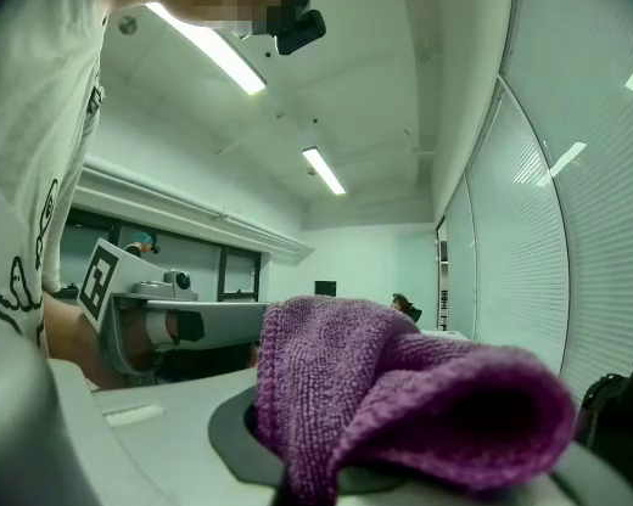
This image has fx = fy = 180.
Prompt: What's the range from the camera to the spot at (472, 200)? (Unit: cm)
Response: 140.0 centimeters

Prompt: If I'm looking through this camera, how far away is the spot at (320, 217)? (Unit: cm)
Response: 459.2 centimeters

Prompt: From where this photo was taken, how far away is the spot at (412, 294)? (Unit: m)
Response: 3.325 meters

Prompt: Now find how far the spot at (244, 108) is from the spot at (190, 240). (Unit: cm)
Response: 212.1 centimeters

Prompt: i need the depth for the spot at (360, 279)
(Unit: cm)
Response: 385.9 centimeters

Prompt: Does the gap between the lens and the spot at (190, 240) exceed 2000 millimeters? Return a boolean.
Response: true

